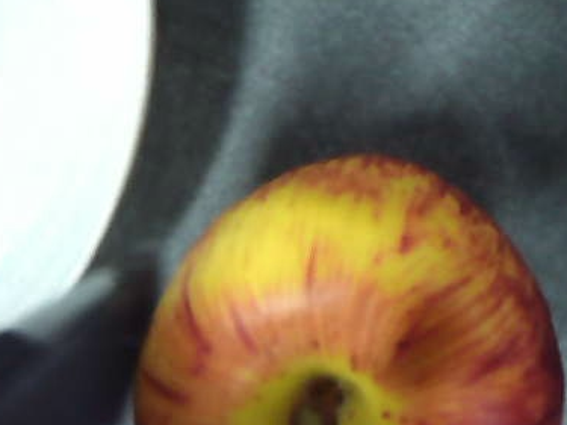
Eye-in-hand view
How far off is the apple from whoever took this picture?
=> Maybe 9.4 cm.
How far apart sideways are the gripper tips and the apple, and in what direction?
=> Roughly 0.3 cm left for the apple.
